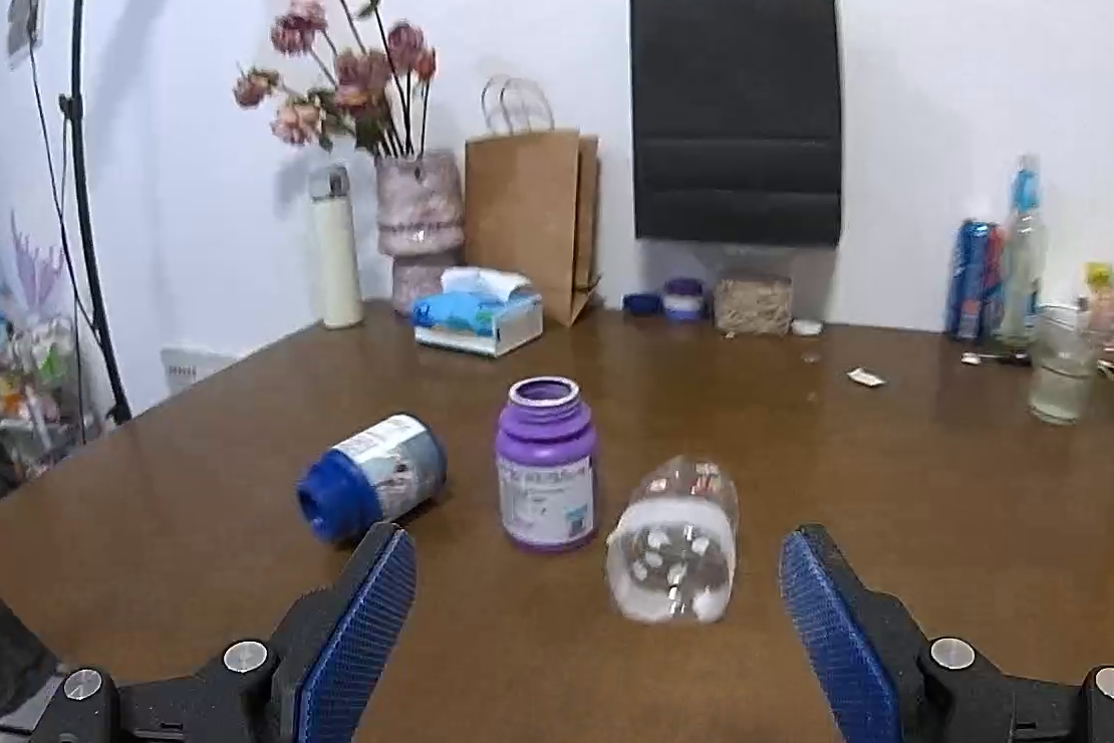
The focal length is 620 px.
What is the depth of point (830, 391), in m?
0.605
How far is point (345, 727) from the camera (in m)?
0.074
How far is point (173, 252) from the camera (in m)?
1.179
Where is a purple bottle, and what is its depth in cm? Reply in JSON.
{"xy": [544, 429], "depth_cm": 35.6}
